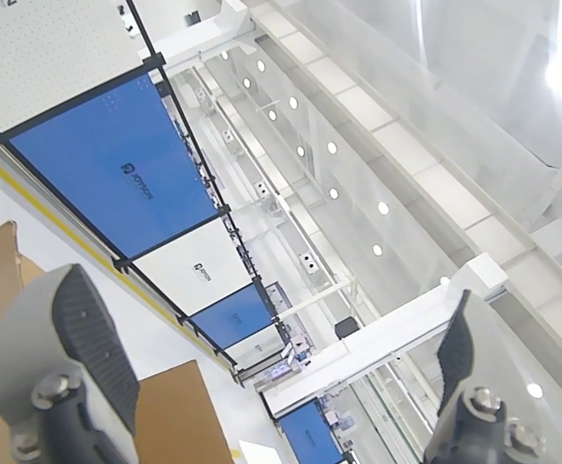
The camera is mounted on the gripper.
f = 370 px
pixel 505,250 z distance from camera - 5.2 m
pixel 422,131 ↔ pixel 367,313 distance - 3.4 m
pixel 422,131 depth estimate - 6.3 m
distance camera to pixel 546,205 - 4.9 m
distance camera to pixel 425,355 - 7.0 m
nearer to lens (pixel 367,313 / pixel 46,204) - Pixel 46,204
